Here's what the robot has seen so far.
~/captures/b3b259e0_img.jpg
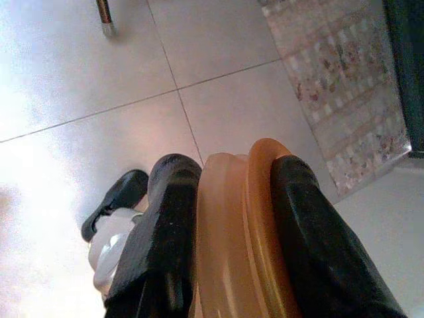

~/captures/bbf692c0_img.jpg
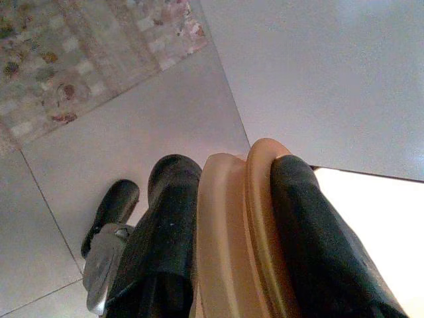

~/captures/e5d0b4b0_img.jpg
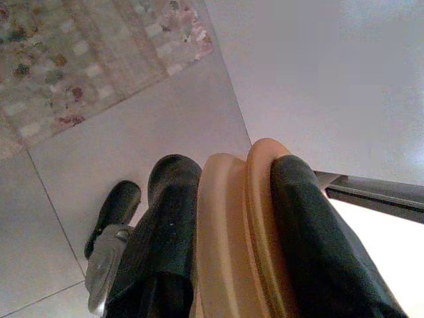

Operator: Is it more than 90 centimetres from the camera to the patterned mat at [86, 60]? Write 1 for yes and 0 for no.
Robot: 0
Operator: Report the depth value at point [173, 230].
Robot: 6.3 centimetres
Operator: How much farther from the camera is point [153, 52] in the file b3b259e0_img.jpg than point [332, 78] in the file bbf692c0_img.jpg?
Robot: 29.3 centimetres
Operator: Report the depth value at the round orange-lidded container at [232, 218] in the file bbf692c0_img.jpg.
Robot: 7.3 centimetres
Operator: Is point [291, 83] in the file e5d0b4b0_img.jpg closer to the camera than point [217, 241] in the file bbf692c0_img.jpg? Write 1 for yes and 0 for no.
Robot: 0
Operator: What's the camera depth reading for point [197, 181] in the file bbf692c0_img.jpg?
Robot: 8.5 centimetres
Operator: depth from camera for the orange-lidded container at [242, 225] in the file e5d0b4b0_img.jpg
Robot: 6.9 centimetres
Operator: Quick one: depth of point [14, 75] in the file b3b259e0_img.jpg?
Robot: 54.3 centimetres
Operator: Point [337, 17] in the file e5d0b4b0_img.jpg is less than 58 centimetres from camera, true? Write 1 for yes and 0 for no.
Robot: 1
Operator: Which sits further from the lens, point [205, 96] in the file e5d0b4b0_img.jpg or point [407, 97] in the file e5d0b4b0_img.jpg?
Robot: point [205, 96] in the file e5d0b4b0_img.jpg
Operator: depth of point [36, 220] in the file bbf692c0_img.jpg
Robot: 57.8 centimetres
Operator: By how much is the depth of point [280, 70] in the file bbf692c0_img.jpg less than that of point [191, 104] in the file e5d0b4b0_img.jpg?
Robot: 21.2 centimetres
